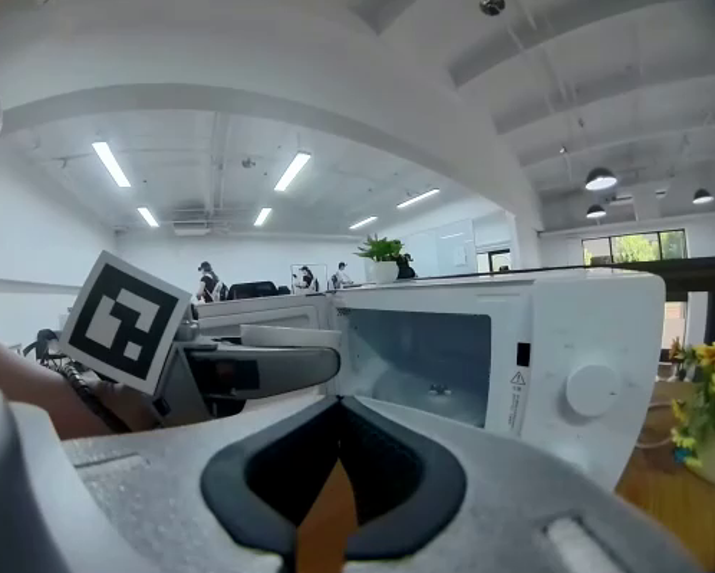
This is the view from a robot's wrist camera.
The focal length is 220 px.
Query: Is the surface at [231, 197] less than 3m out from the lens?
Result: Nope
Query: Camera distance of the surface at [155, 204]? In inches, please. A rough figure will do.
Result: Estimated at 144in.
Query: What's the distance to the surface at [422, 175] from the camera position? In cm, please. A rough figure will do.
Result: The surface at [422, 175] sits about 421cm away.
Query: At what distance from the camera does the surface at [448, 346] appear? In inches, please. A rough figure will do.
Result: The surface at [448, 346] sits about 20in away.
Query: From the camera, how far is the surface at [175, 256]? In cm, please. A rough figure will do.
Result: About 442cm from the camera.
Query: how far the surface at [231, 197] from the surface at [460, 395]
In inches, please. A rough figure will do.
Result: 214in
